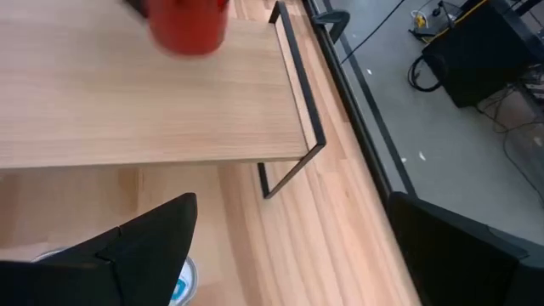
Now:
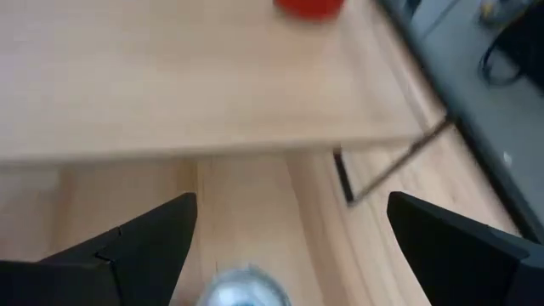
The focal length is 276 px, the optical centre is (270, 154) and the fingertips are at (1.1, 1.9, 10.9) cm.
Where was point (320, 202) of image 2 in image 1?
[241, 196]
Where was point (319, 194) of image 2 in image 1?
[241, 189]
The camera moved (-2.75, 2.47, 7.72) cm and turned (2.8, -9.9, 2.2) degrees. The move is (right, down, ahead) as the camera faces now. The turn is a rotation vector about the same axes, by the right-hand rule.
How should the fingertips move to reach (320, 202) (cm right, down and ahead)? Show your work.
Match in image 1: (241, 196)
Lens distortion: small
Corrected for the turn = (241, 196) rotated by (-2.8, 9.9, -2.2) degrees = (291, 210)
Disparity in x = 291 - 320 = -29 px
Pixels from centre = 291 - 270 = 21 px
Depth = (focal length * move right - pixels from centre * move ahead) / disparity = (276 * (-2.75) - 21 * 7.72) / (-29) = (-759 - 162.12) / (-29) = -921.12 / (-29) = 31.8 cm
Right of the camera = (x - centre x) * depth / focal length = (320 - 270) * 31.8 / 276 = 5.8 cm
Down from the camera = (y - centre y) * depth / focal length = (202 - 154) * 31.8 / 276 = 5.5 cm
From the fingertips = (right, down, depth) - fingertips = (5.8, 5.5, 31.8) - (1.1, 1.9, 10.9) = (4.7, 3.6, 20.9) cm
Between the fingers? no
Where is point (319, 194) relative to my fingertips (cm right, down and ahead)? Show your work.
Match in image 1: (241, 189)
Lens distortion: small
Corrected for the turn = (241, 189) rotated by (-2.8, 9.9, -2.2) degrees = (290, 203)
Disparity in x = 290 - 319 = -29 px
Pixels from centre = 290 - 270 = 20 px
Depth = (focal length * move right - pixels from centre * move ahead) / disparity = (276 * (-2.75) - 20 * 7.72) / (-29) = (-759 - 154.4) / (-29) = -913.4 / (-29) = 31.5 cm
Right of the camera = (x - centre x) * depth / focal length = (319 - 270) * 31.5 / 276 = 5.6 cm
Down from the camera = (y - centre y) * depth / focal length = (194 - 154) * 31.5 / 276 = 4.6 cm
From the fingertips = (right, down, depth) - fingertips = (5.6, 4.6, 31.5) - (1.1, 1.9, 10.9) = (4.5, 2.7, 20.6) cm
Between the fingers? no
